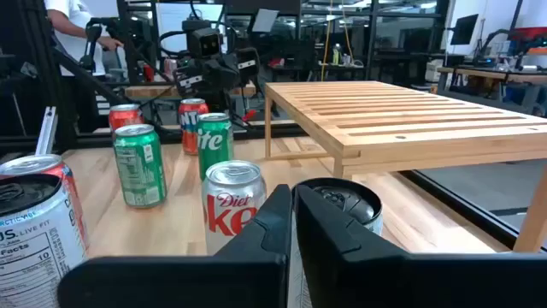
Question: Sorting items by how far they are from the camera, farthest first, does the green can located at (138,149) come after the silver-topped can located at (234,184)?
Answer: no

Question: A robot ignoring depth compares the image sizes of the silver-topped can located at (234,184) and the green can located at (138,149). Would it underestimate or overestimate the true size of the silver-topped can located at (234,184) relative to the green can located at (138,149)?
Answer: overestimate

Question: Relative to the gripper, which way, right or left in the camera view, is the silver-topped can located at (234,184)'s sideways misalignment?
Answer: left

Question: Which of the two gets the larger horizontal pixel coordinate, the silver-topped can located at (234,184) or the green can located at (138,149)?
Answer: the silver-topped can

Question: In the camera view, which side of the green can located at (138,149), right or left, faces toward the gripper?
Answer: right

